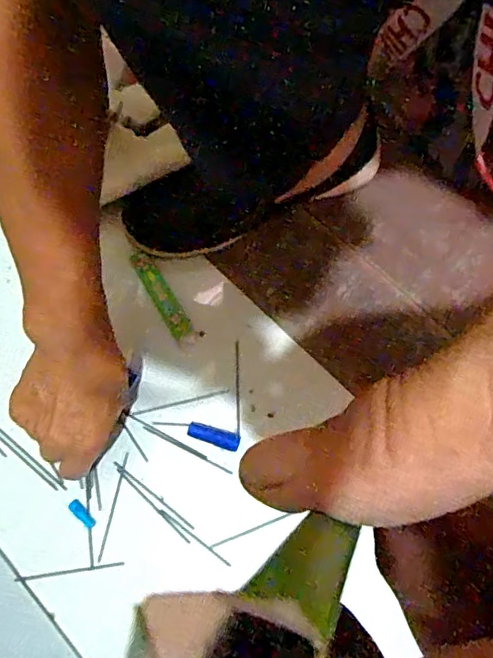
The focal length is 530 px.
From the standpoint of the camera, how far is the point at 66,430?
0.398m

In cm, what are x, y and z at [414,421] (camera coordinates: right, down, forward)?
(2.4, 1.3, 7.5)

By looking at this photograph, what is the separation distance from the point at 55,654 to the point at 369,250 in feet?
1.483

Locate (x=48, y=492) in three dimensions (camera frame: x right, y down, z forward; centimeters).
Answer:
(-17.3, 14.2, 46.6)

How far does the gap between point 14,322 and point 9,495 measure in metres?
0.162

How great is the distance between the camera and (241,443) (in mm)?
472

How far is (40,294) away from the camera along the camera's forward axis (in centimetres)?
35.4

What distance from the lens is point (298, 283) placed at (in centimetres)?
52.7

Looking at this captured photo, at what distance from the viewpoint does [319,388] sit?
489mm

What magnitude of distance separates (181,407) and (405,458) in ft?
1.389

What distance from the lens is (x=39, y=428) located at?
400 mm

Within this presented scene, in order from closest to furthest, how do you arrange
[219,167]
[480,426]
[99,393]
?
1. [480,426]
2. [99,393]
3. [219,167]

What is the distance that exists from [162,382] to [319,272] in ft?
0.619

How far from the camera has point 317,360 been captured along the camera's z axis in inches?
19.68

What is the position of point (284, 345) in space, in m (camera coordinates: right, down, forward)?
(0.036, 0.016, 0.506)

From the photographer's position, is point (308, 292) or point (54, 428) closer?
point (54, 428)

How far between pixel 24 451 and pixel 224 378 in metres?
0.191

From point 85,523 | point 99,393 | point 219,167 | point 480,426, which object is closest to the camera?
point 480,426

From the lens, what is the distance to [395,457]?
0.246 feet

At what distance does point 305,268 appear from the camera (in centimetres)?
53.1

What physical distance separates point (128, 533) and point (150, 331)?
180mm

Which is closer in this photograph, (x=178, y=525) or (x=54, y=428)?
(x=54, y=428)

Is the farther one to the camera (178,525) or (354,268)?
(354,268)
